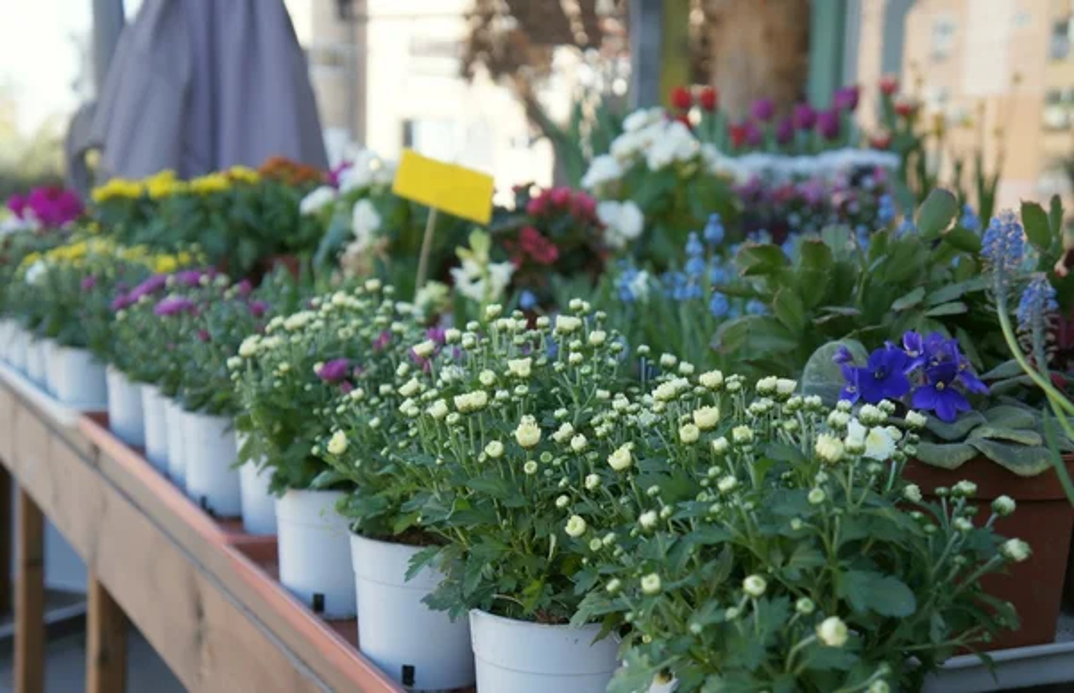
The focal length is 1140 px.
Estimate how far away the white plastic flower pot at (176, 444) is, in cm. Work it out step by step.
Edge pixels: (173, 400), (176, 485)
Physical span: about 11.8 cm
Span in pixels = sqrt((176 - 173)^2 + (485 - 400)^2) = 85 px
Depth = focal length * physical span / span in pixels = 1140 * 11.8 / 85 = 158.3 cm
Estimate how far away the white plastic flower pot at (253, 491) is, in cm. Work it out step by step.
Edge pixels: (245, 436), (251, 534)
Physical span: about 11.6 cm
Span in pixels = sqrt((251 - 245)^2 + (534 - 436)^2) = 98 px
Depth = focal length * physical span / span in pixels = 1140 * 11.6 / 98 = 134.9 cm
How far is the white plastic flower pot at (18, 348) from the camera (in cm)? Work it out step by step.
Edge pixels: (21, 326), (16, 369)
Physical span: about 9.7 cm
Span in pixels = sqrt((21 - 16)^2 + (369 - 326)^2) = 43 px
Depth = focal length * physical span / span in pixels = 1140 * 9.7 / 43 = 257.2 cm
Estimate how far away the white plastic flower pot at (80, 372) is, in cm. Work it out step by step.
Edge pixels: (77, 348), (77, 411)
Physical span: about 11.4 cm
Span in pixels = 411 - 348 = 63 px
Depth = focal length * physical span / span in pixels = 1140 * 11.4 / 63 = 206.3 cm
